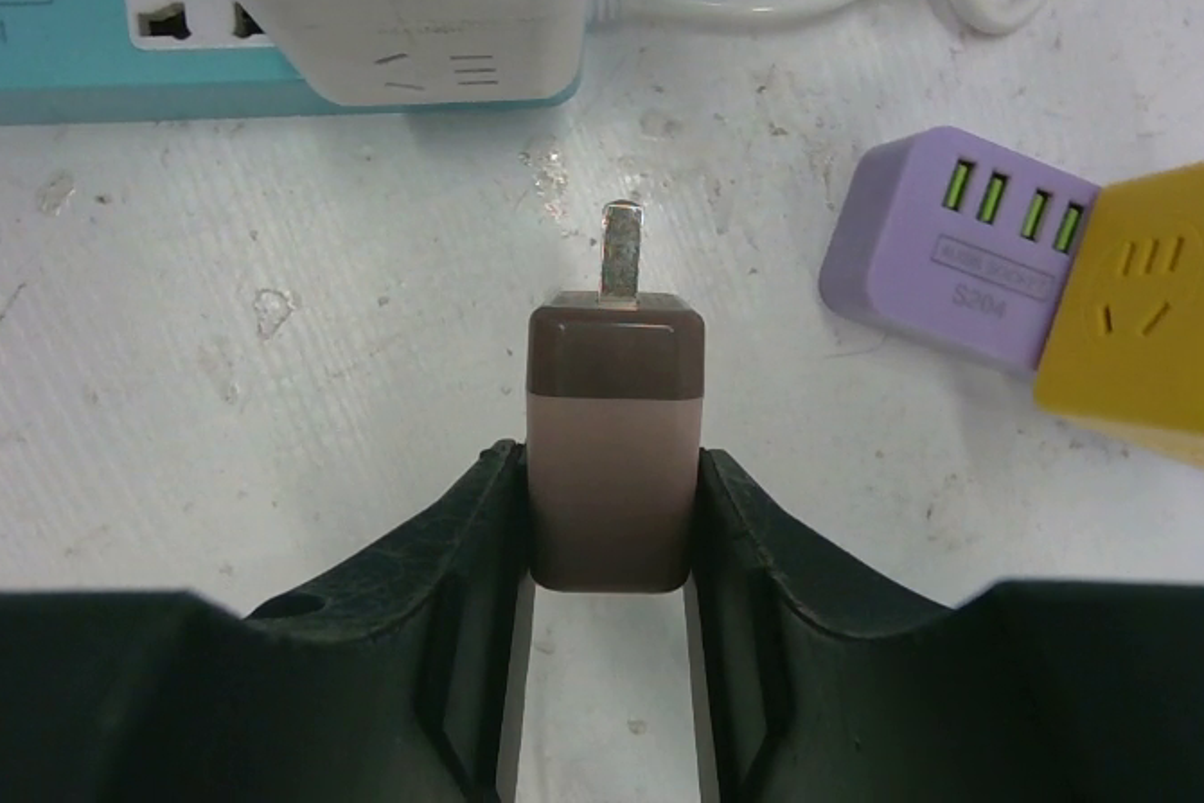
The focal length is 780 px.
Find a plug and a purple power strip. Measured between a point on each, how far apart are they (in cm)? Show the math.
Plug: at (617, 340), depth ≈ 11.3 cm
Purple power strip: at (946, 272), depth ≈ 18.9 cm
Offset across the image ≈ 8.1 cm
Depth offset = 18.9 - 11.3 = 7.6 cm
Total distance = √(offset across the image² + depth offset²) = √(8.1² + 7.6²) = 11.1 cm
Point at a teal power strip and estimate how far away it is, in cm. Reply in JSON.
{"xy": [4, 22], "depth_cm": 16.1}
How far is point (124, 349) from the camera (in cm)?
19.9
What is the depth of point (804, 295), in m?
0.217
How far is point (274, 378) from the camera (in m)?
0.204
